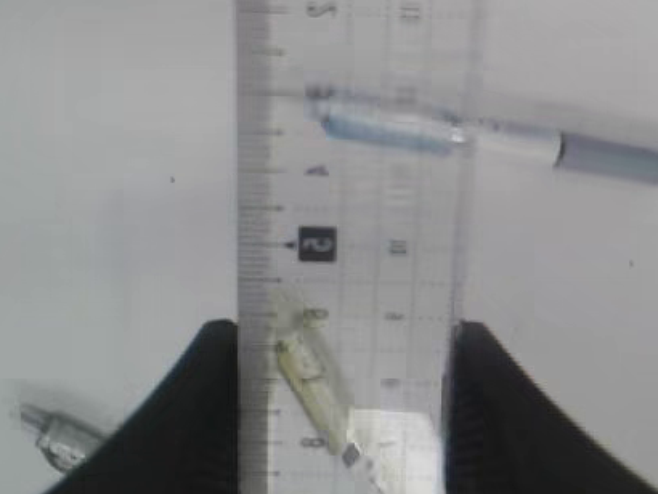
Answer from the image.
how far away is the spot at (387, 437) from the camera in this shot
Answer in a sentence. The range from the camera to the spot at (387, 437) is 12.2 cm.
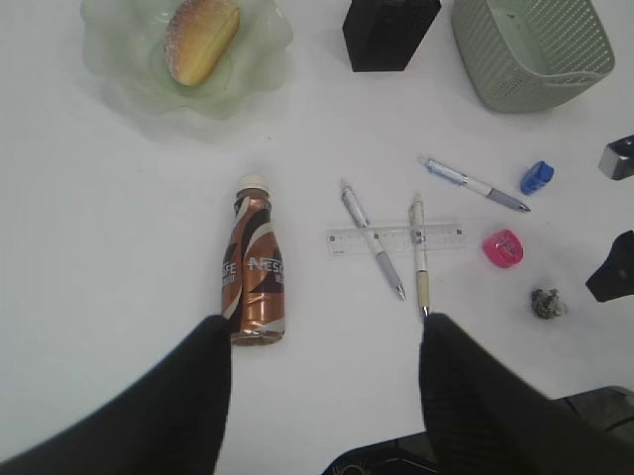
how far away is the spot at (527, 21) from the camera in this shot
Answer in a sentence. The range from the camera to the spot at (527, 21) is 71.4 cm.
